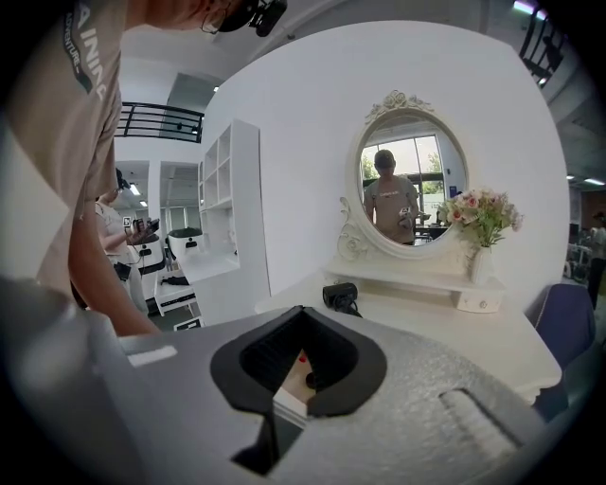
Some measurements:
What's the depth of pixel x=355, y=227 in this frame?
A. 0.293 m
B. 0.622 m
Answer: B
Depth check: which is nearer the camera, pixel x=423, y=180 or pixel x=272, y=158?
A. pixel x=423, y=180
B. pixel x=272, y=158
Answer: A
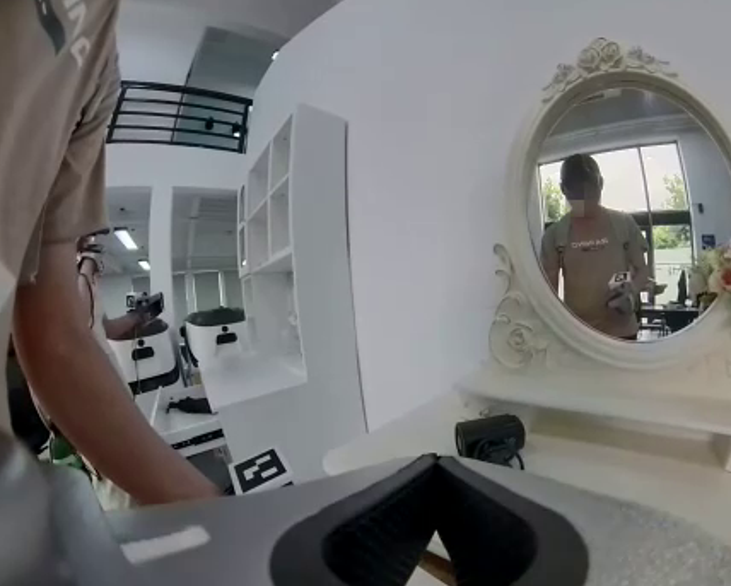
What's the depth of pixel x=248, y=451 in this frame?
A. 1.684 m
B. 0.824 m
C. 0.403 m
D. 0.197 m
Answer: B
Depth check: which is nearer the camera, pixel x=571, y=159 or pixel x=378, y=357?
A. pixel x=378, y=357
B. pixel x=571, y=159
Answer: B
